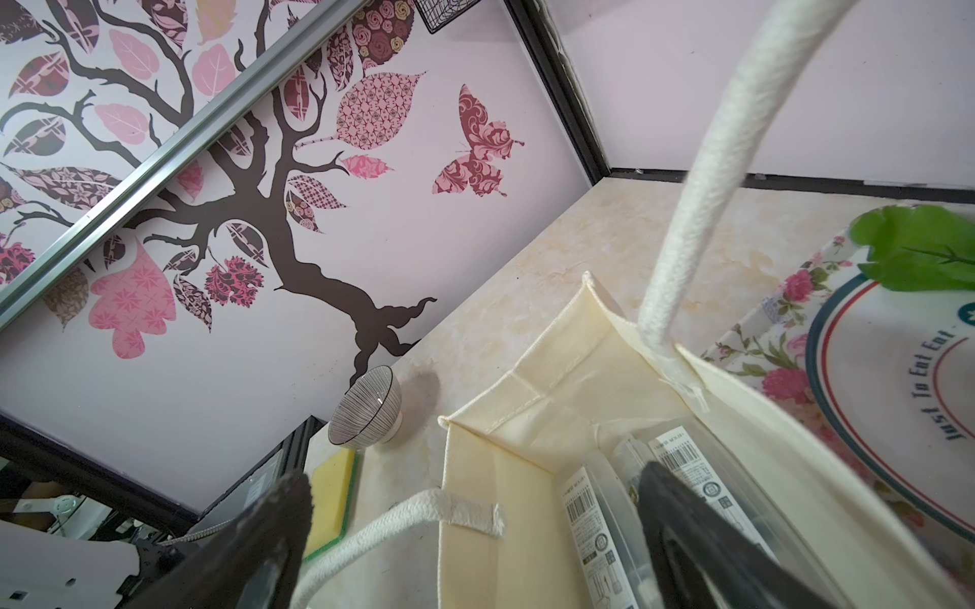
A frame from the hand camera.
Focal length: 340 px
What is the depth value of the floral tray located at x=858, y=353, in meters? Round it.
About 0.22 m.
Is the floral tray located at x=858, y=353 on the left or right of the gripper as seen in the photo?
Right.
